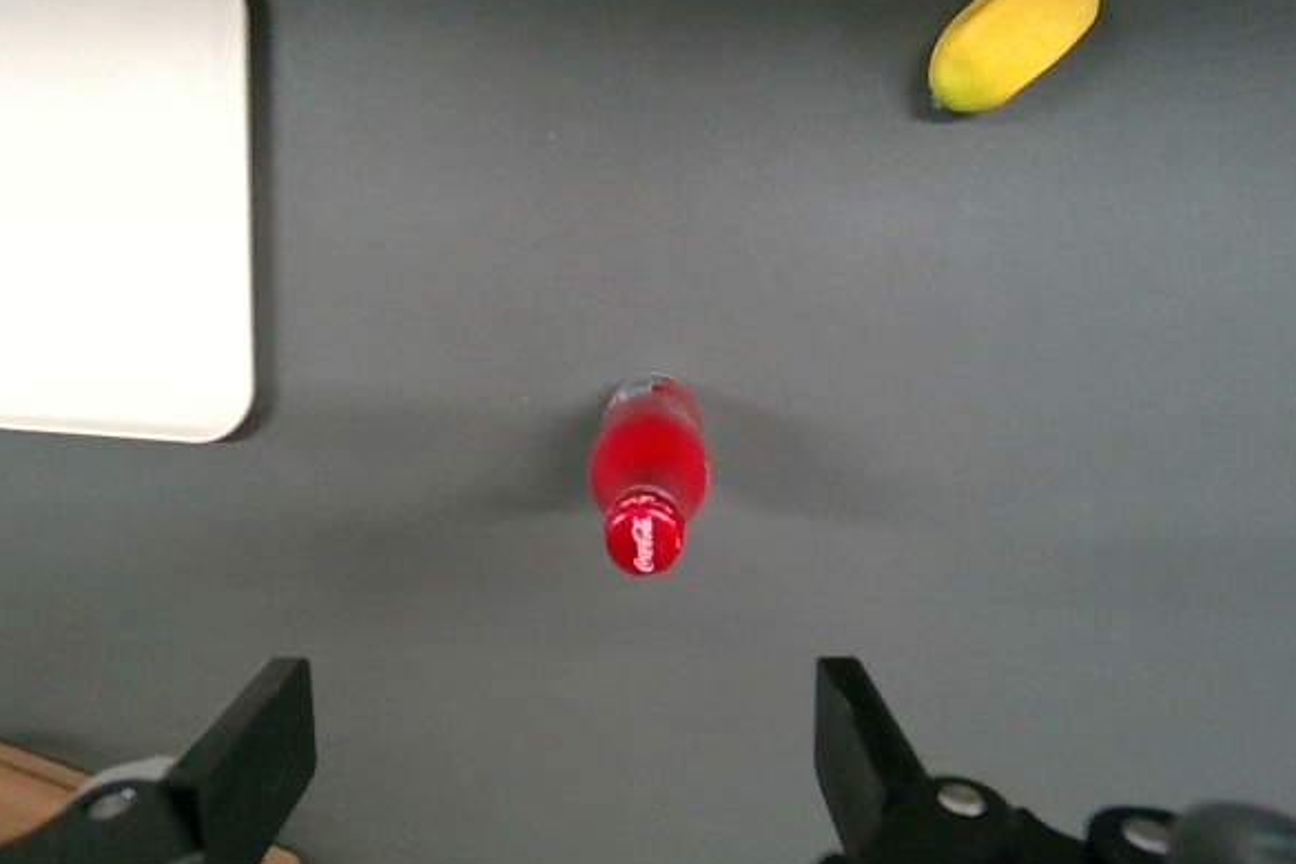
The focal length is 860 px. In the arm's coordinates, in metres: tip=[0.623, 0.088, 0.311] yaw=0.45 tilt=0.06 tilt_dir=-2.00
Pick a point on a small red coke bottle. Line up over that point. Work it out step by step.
Small red coke bottle: pixel (650, 455)
Going straight down, the gripper lands at: (615, 399)
Gap right in the image: about 0.018 m
Gap up in the image: about -0.007 m
Image right, in the arm's axes = (cos(yaw), sin(yaw)) = (cos(0.45), sin(0.45)) = (0.900, 0.435)
Image up, in the arm's axes = (-sin(yaw), cos(yaw)) = (-0.435, 0.900)
Move = gap right * image right + gap up * image up = 0.018 * (0.900, 0.435) + (-0.007) * (-0.435, 0.900) = (0.019, 0.002) m
Target = tip + move = (0.623, 0.088) + (0.019, 0.002) = (0.642, 0.090) m
Distance to move = sqrt(0.019^2 + 0.002^2) = 0.019 m
Lined up before the move (within 0.02 m)? 0.019 < 0.02, so yes
